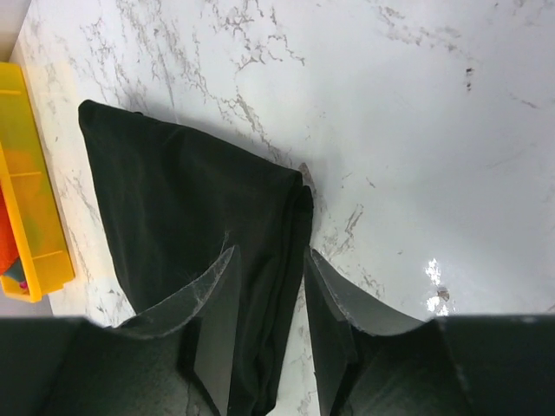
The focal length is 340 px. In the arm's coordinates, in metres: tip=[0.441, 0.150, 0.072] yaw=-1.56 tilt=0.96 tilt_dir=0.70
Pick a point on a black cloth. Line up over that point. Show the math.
Black cloth: at (184, 195)
Where the gripper would land: (340, 231)
Offset right in the image ≈ -0.118 m
Offset up in the image ≈ 0.011 m
Image right, in the arm's axes = (cos(yaw), sin(yaw)) = (cos(-1.56), sin(-1.56)) = (0.011, -1.000)
Image up, in the arm's axes = (-sin(yaw), cos(yaw)) = (1.000, 0.011)
Move = offset right × image right + offset up × image up = -0.118 × (0.011, -1.000) + 0.011 × (1.000, 0.011) = (0.010, 0.118) m
Goal = tip + move = (0.441, 0.150) + (0.010, 0.118) = (0.451, 0.268) m
Length of the move = √(0.010² + 0.118²) = 0.118 m
Lined up before moving (within 0.02 m)? 0.118 ≥ 0.02, so no
